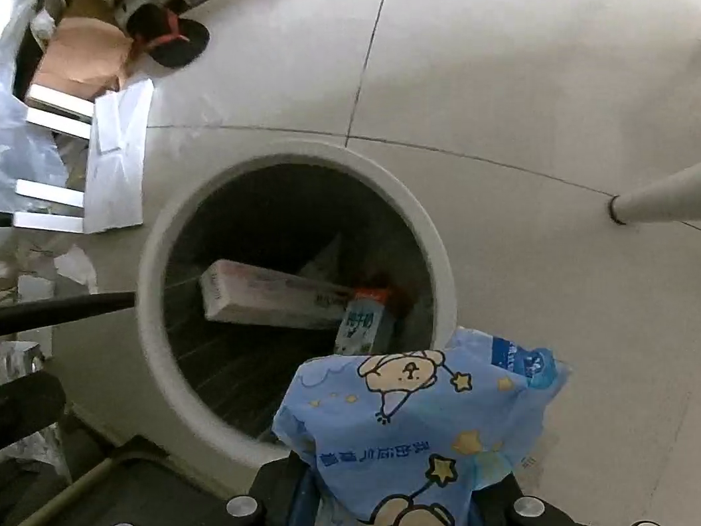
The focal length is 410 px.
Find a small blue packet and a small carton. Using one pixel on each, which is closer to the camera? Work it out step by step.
Small blue packet: pixel (399, 435), depth ≈ 8.0 cm
Small carton: pixel (237, 291), depth ≈ 33.3 cm
Comparison: 8.0 < 33.3
Closer to the camera: small blue packet
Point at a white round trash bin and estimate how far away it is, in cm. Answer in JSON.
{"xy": [271, 210], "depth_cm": 35.7}
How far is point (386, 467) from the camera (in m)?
0.080
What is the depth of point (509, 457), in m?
0.082
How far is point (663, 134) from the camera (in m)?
0.457
